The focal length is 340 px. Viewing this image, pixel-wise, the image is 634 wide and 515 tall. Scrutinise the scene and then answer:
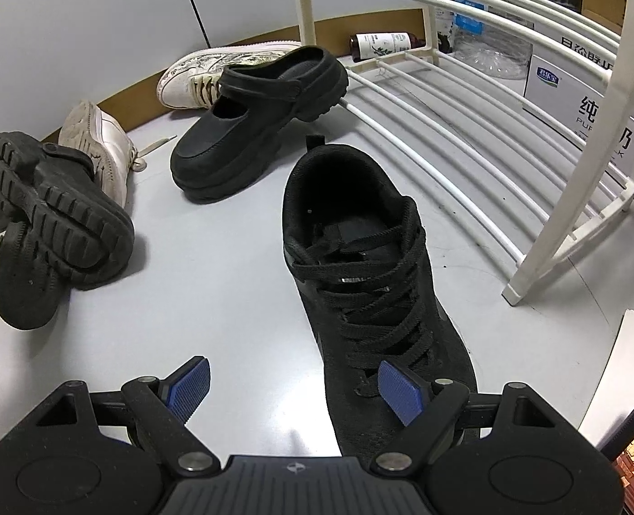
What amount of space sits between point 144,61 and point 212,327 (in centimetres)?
50.6

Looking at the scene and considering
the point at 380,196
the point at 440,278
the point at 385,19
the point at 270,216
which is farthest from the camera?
the point at 385,19

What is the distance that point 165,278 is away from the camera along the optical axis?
342mm

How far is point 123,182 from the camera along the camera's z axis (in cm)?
40.6

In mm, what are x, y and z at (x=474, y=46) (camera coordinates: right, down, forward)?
(325, -435, 536)

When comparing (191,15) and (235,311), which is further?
(191,15)

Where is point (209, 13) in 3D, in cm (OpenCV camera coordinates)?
(-17.6, -43.0, 45.3)

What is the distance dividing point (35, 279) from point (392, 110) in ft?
1.746

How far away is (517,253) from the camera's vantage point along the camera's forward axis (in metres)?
0.249

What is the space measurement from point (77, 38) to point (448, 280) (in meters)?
0.675

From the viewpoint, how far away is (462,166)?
37.7 centimetres

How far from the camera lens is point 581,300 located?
0.257 m

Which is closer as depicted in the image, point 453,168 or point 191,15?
point 453,168

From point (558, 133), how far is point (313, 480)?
1.839ft

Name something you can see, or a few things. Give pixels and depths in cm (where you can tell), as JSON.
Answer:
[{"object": "white wire shoe rack", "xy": [459, 126]}, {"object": "black strap clog", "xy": [255, 126], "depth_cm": 36.2}, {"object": "laced black sneaker", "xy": [360, 257]}]

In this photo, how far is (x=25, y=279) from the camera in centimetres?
28.1

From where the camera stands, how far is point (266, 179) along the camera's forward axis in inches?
16.04

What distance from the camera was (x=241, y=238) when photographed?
35.7 cm
